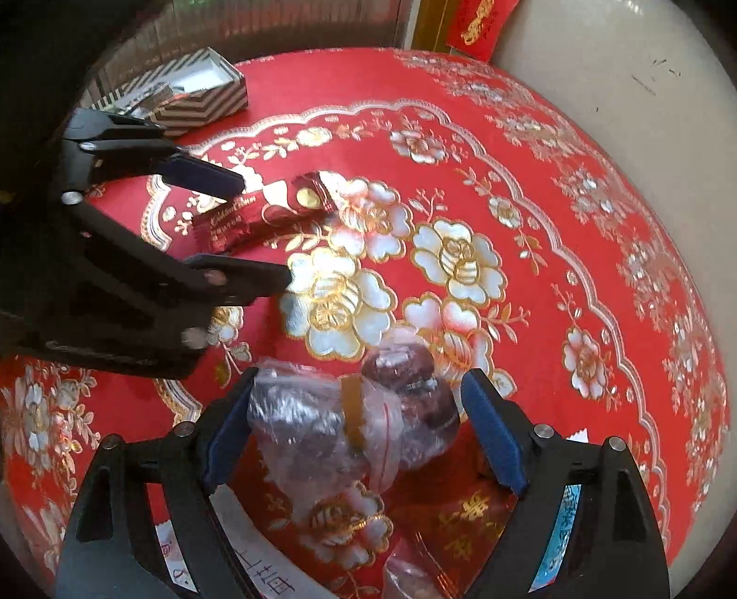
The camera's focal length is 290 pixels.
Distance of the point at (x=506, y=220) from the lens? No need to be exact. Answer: roughly 180 mm
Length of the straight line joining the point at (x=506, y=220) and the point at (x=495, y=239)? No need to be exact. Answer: roughly 25 mm
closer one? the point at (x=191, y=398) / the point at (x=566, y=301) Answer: the point at (x=191, y=398)
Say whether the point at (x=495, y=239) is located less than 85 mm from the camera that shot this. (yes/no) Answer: no
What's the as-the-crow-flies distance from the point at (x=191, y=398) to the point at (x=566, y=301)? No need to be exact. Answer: roughly 224 mm
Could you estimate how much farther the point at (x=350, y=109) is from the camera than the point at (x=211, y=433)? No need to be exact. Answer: roughly 155 mm
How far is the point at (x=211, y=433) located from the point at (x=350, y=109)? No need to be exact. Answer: roughly 265 mm
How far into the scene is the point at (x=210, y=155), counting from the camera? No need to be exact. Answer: roughly 179 mm
